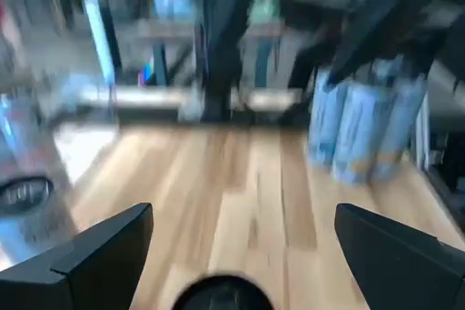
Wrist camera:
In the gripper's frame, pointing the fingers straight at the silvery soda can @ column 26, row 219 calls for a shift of 157 millimeters to the left and 57 millimeters down.
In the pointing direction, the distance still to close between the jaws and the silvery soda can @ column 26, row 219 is 95 millimeters.
